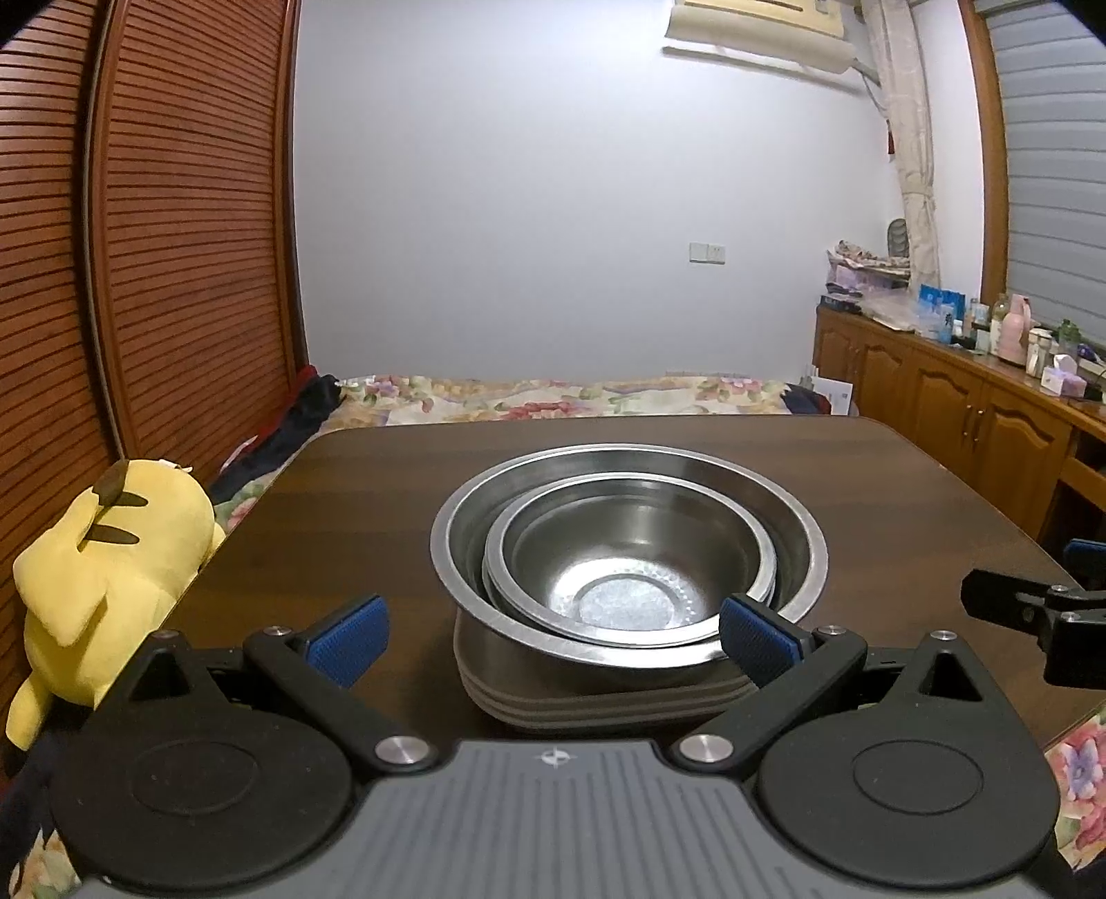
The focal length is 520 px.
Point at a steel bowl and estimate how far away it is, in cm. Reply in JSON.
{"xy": [608, 557], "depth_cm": 27.6}
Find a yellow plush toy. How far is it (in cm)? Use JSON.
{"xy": [121, 523], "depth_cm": 52.6}
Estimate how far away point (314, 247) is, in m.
2.015
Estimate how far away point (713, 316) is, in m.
2.243
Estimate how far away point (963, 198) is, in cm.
141.6
